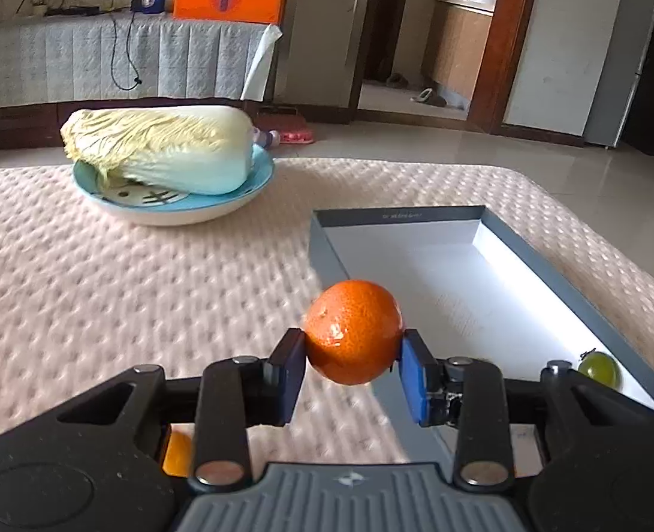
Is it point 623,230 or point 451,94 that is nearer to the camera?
point 623,230

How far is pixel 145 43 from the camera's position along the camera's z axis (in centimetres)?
139.4

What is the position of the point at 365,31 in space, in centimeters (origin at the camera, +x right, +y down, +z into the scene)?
(17.7, -114.4, 197.5)

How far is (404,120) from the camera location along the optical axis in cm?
249.1

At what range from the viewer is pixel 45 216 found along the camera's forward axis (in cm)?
35.9

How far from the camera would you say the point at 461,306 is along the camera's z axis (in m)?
0.34

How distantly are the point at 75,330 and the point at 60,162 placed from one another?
4.921 feet

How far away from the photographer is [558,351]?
0.31m

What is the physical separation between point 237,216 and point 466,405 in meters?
0.35

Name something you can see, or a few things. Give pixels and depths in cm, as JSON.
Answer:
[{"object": "orange", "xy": [353, 332], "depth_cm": 14.0}, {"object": "grey tray", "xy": [454, 289], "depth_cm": 35.5}]

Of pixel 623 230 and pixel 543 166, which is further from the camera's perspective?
pixel 543 166

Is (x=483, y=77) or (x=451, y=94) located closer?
(x=483, y=77)

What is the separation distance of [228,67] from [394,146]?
36.10 inches

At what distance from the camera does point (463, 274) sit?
37.5 centimetres

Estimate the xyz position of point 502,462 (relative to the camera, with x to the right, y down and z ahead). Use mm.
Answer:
(28, 32, 64)

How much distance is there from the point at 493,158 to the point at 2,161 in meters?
2.35

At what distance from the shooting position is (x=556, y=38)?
7.366 ft

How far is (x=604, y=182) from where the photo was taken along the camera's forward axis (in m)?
2.30
